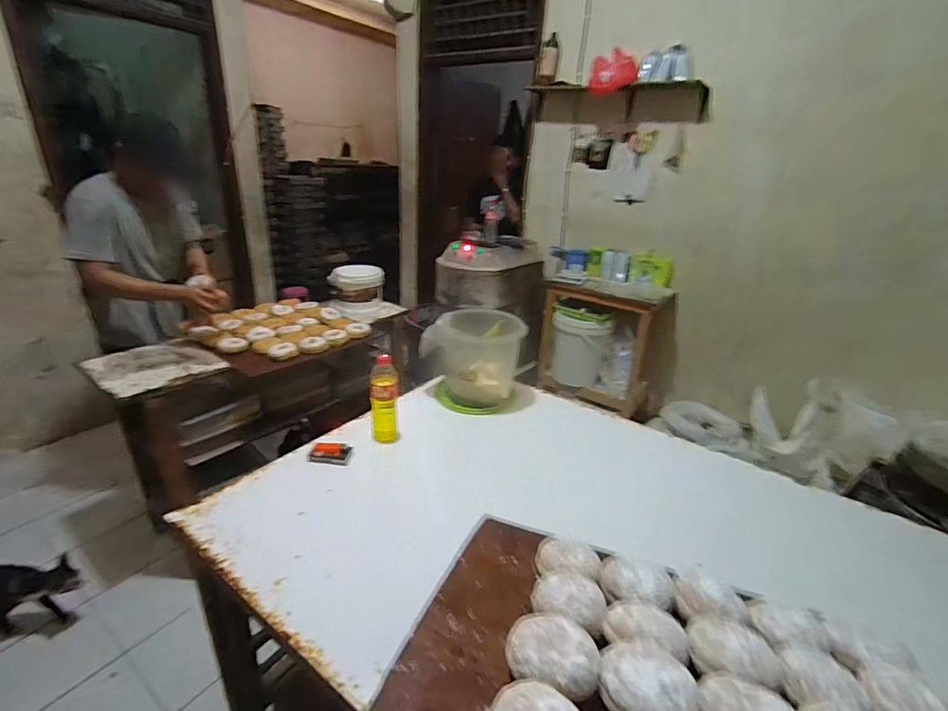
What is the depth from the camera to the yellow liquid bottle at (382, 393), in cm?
114.4
